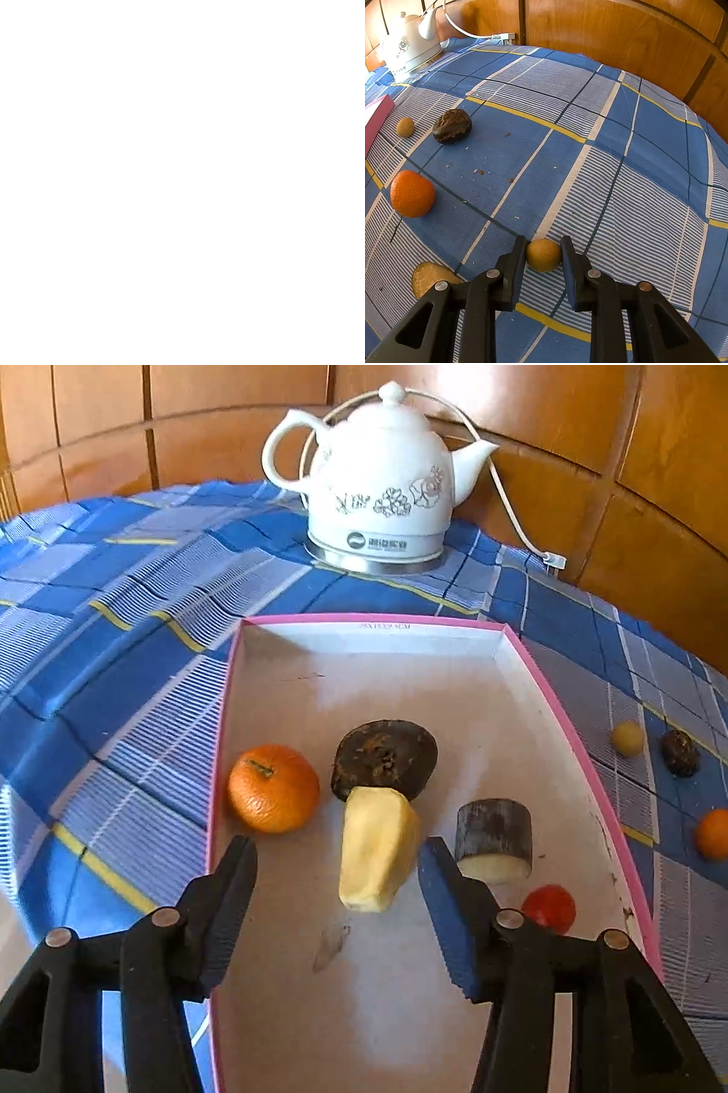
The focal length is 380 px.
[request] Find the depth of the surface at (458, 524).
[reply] 18.5 in
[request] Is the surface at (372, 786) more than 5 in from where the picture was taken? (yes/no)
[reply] Yes
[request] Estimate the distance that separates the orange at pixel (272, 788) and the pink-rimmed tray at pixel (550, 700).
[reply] 6.7 in
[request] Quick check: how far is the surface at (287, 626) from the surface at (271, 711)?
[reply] 2.4 in
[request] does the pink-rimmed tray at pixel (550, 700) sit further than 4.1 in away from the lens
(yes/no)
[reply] Yes
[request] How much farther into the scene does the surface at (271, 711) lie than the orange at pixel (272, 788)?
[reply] 2.7 in
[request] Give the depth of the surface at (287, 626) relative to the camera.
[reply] 9.2 in
